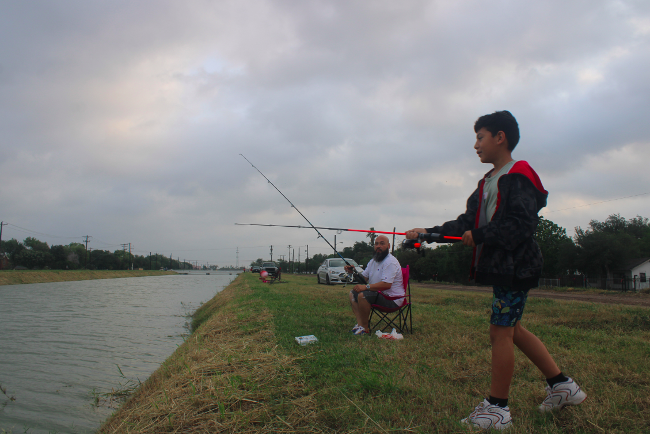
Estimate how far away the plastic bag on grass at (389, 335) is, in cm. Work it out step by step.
Edges: (375, 334), (402, 334)
Real size ≈ 31.2 cm
Apparent size = 402 − 375 = 27 px
Focal length ≈ 390 px
Depth = focal length × real size / apparent size = 390 × 31.2 / 27 = 450.7 cm
